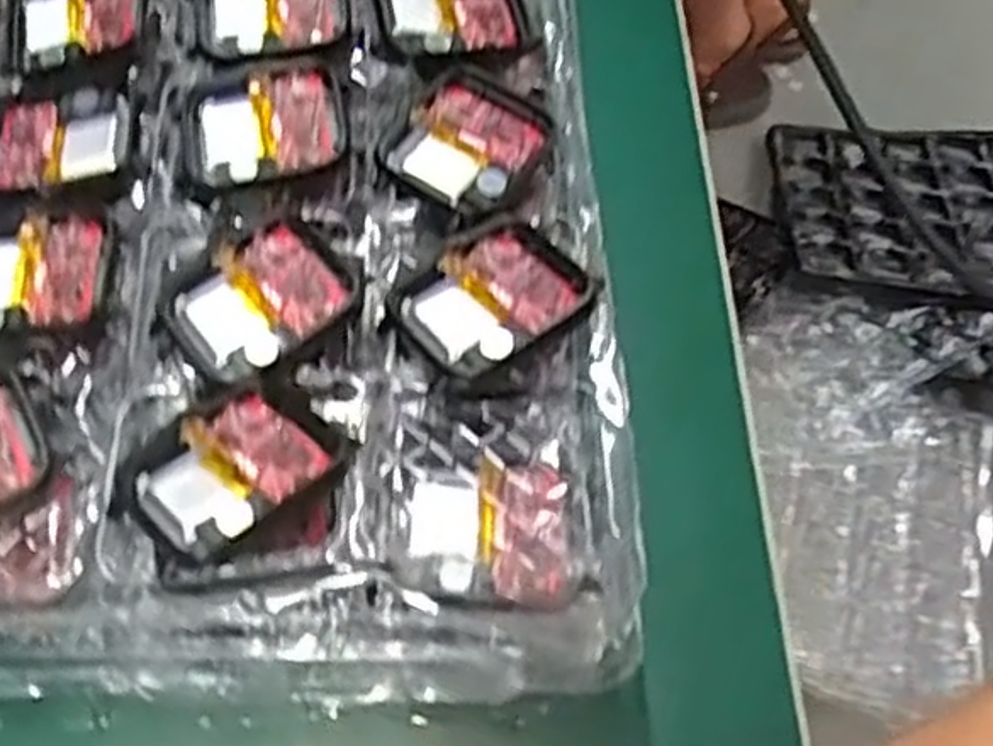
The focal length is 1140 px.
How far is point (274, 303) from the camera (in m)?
0.270
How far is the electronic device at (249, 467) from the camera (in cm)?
23.9
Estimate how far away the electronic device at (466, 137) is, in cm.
30.3
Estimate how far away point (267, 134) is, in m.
0.299
